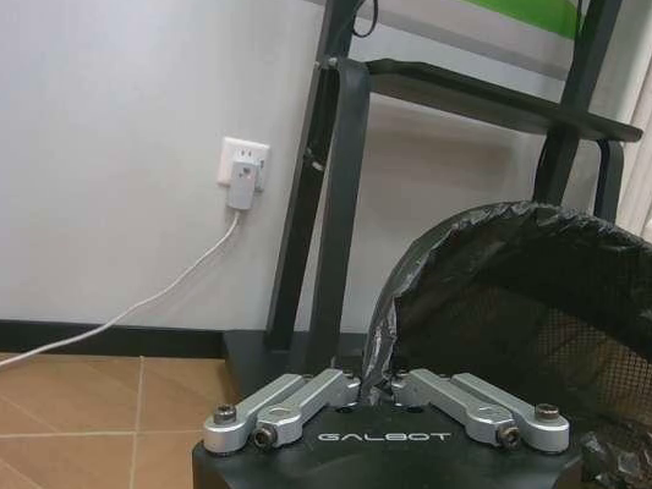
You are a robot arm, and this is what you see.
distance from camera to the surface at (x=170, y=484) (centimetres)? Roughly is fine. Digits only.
63
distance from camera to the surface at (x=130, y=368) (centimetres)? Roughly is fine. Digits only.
88
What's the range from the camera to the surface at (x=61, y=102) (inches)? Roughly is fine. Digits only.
31
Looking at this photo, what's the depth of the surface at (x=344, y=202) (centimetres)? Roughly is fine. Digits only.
66
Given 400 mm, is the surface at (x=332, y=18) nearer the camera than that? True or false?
False
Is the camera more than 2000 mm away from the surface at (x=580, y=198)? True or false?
False
